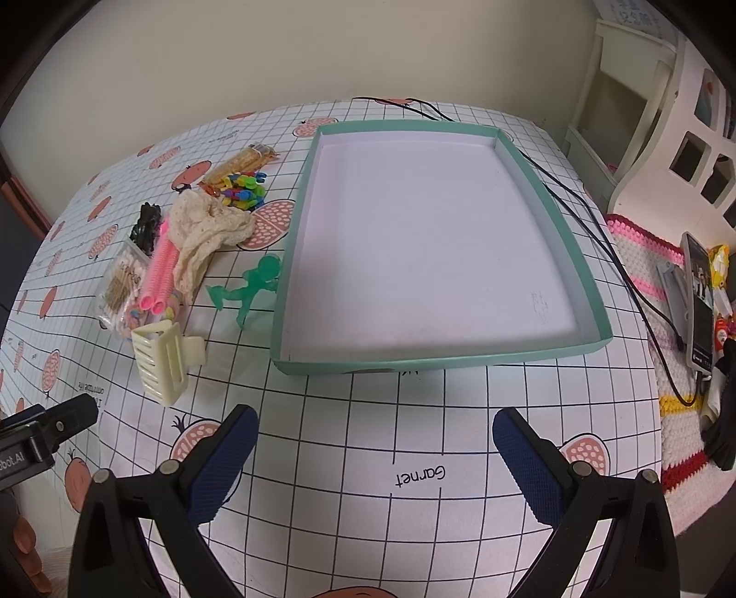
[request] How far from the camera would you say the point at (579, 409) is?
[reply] About 15.8 cm.
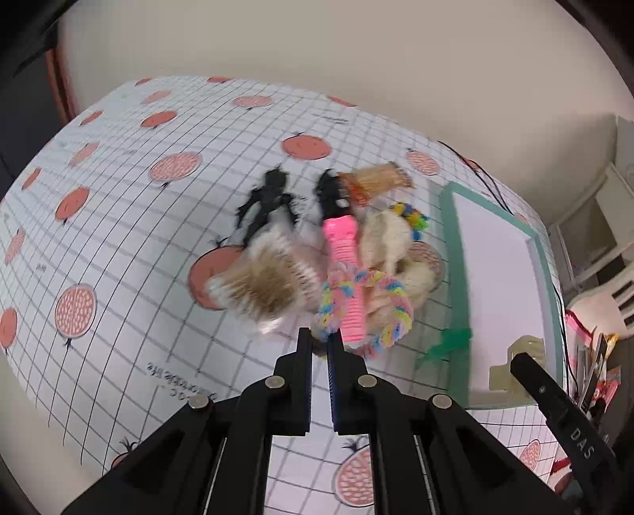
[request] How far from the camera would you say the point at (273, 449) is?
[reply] About 14.8 cm.
